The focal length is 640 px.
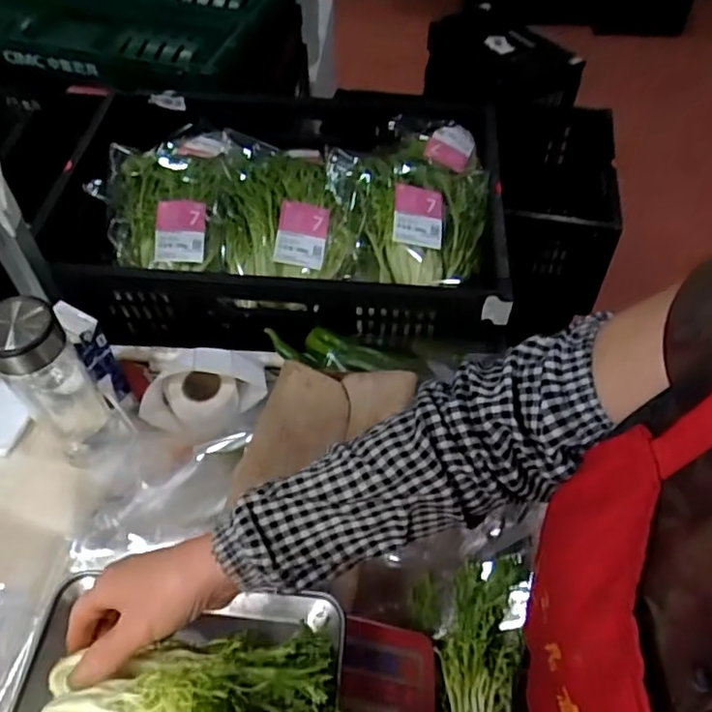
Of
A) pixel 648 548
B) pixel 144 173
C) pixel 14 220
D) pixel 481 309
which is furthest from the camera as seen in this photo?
pixel 144 173

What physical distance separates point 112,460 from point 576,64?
62.43 inches

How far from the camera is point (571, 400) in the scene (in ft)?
1.237

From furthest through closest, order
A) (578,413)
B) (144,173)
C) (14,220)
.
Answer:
(144,173), (14,220), (578,413)

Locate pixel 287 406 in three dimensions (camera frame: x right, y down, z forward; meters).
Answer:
(-0.073, 0.054, 0.678)

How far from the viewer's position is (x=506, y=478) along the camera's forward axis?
0.418 meters

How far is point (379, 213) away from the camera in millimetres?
764

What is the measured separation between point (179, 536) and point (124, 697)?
0.264m

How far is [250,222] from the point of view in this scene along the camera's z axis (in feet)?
2.615

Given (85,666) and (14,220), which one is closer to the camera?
(85,666)

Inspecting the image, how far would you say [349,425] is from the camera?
2.252ft

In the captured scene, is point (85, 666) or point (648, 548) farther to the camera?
point (85, 666)

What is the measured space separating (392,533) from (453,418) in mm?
90

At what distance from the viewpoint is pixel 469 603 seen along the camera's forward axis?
587 millimetres

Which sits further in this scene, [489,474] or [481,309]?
[481,309]

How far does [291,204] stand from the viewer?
779 millimetres

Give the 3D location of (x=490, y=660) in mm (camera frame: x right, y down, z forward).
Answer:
(120, 271, 568)

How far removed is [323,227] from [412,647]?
0.480m

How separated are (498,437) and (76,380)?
454mm

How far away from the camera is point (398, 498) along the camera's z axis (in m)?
0.422

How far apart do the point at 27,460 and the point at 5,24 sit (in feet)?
2.767

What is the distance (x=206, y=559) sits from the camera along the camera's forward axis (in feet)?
1.376

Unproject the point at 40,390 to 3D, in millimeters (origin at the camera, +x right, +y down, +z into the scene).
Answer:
(-311, 34, 628)
